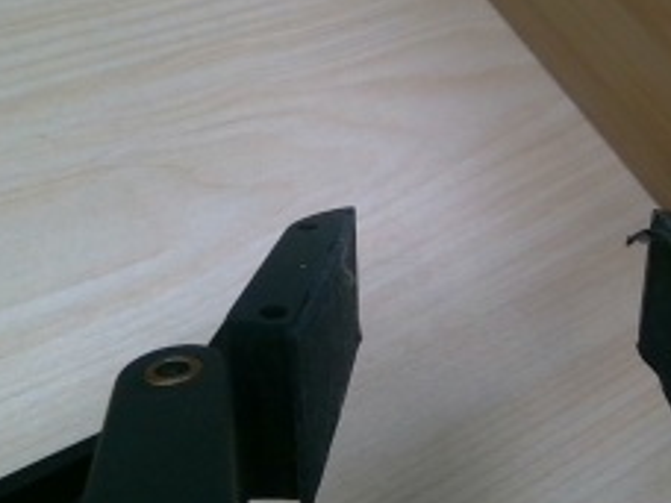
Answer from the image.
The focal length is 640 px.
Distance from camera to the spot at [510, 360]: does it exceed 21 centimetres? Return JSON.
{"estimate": false}
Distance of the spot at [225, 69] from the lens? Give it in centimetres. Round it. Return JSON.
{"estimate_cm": 18}
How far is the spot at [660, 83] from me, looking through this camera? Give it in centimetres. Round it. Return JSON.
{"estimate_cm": 14}
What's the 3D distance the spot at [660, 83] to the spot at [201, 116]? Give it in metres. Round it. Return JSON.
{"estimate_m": 0.12}
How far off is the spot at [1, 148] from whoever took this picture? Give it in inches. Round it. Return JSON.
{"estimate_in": 7}
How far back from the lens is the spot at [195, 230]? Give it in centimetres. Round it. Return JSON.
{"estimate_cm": 16}
